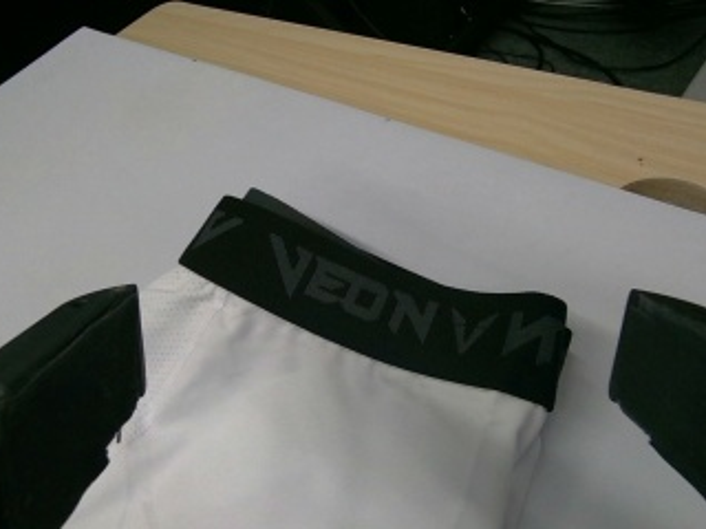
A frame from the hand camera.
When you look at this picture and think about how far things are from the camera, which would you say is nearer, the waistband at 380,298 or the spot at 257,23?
the waistband at 380,298
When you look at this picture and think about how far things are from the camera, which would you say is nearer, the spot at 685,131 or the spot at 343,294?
the spot at 343,294
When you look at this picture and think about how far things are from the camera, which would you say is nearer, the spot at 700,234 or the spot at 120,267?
the spot at 700,234
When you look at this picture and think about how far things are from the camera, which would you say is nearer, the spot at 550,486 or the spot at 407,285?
the spot at 550,486
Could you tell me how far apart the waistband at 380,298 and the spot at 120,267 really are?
16.0 centimetres
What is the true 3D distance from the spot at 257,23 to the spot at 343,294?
37.8 centimetres
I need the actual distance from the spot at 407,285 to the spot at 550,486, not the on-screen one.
8.1 centimetres
